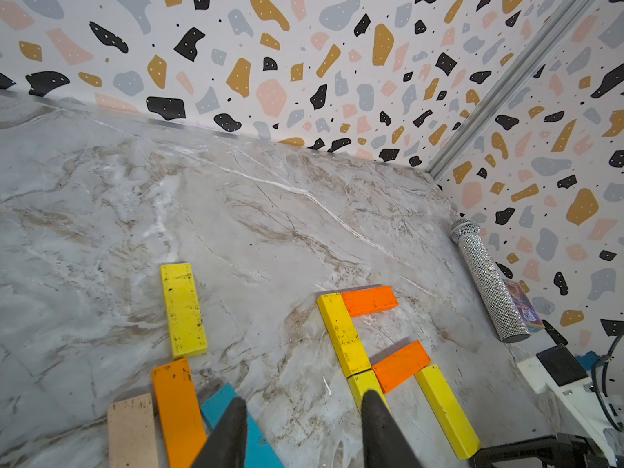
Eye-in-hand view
(1) From the image, estimate how long the lone yellow block located at (183, 309) really is. I need it in cm.
Solution: close to 9.0 cm
(2) What is the depth value of the lone yellow block located at (183, 309) in cm?
Solution: I'd estimate 26.2 cm.
